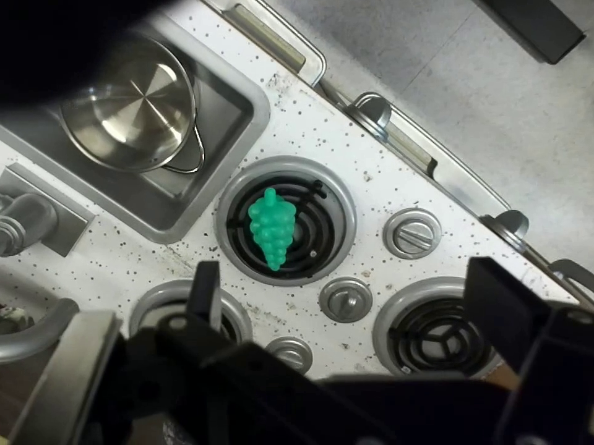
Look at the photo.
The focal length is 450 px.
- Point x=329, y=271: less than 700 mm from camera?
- yes
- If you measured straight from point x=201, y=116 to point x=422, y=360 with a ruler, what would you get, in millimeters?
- 332 mm
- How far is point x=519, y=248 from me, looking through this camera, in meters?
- 0.472 m
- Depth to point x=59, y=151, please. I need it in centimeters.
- 43.9 cm
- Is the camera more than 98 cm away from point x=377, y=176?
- no
